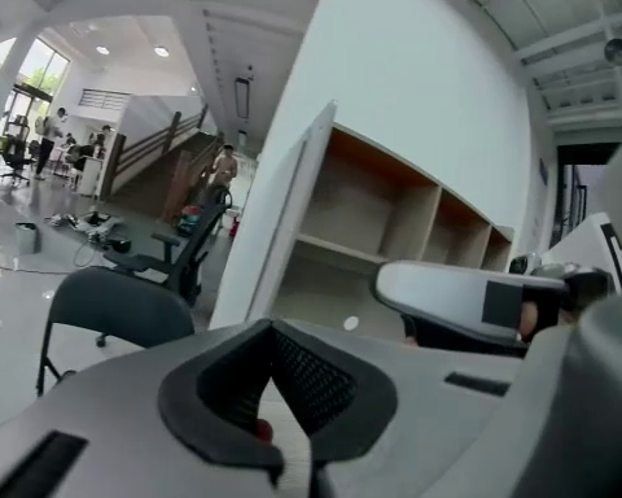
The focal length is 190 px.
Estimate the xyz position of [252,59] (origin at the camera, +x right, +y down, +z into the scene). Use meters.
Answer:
(-0.620, -2.379, 1.705)

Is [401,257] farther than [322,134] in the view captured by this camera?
Yes

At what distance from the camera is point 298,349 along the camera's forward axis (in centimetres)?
8.9

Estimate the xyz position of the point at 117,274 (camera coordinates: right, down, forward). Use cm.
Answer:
(-51.7, 8.7, 37.2)

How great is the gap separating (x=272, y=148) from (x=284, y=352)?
1.383 ft

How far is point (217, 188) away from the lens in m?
0.953

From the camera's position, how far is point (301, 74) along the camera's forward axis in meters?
0.375

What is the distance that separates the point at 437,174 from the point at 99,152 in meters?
4.630

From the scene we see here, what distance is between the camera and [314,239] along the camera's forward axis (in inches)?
14.02

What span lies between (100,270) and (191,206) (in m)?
2.944

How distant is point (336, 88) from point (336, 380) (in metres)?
0.569

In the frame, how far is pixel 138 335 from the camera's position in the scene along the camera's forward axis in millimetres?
375

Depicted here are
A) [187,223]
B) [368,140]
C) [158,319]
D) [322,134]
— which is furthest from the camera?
[187,223]

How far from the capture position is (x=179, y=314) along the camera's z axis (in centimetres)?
43.7

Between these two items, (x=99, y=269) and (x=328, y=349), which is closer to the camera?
(x=328, y=349)

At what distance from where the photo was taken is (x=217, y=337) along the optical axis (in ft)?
0.263

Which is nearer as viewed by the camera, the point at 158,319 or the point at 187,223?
the point at 158,319

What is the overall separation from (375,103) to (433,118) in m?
0.237

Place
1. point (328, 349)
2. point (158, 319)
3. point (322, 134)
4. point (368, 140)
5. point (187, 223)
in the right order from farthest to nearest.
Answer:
point (187, 223) > point (158, 319) > point (368, 140) > point (322, 134) > point (328, 349)

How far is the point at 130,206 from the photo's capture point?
255.7cm

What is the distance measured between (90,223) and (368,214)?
98.17 inches

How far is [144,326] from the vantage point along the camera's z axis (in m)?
0.386

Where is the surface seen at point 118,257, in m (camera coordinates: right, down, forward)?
(-0.905, 0.068, 0.658)
